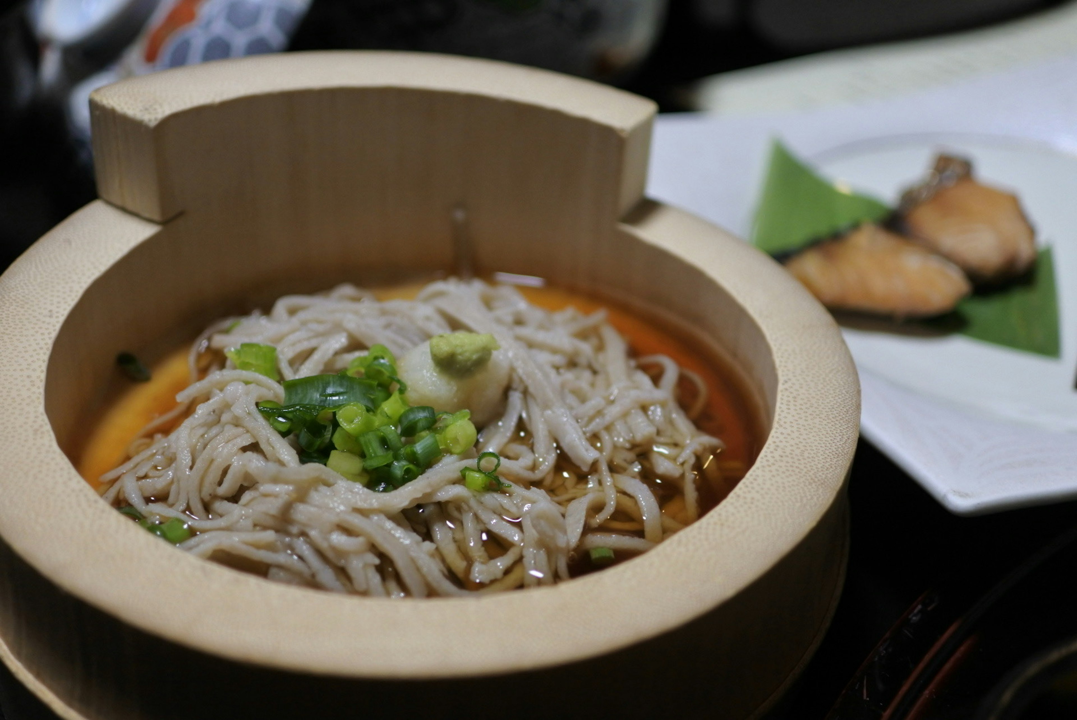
Q1. How much distance lies between the green bamboo leaf @ (842,209) and point (443,303), point to point? Give it in centimeters. Leave out the unit.
A1. 20.0

Q2. How much distance lies between the grilled fish fillet @ (880,275) and the wasabi dollop @ (462,353), point to point? Give it in centimeters. Leave out the unit.
A2. 19.2

Q3. How much distance lies between point (278,6) and point (932,528), point to point? Give it in centimeters. Leave out the unit.
A3. 27.6

Q4. Which is nearest the camera out of the grilled fish fillet @ (880,275) and the wasabi dollop @ (462,353)?
A4. wasabi dollop

Q5. i need the depth for the green bamboo leaf @ (842,209)
Give it in centimeters. Leave out the unit.
A5. 52.1

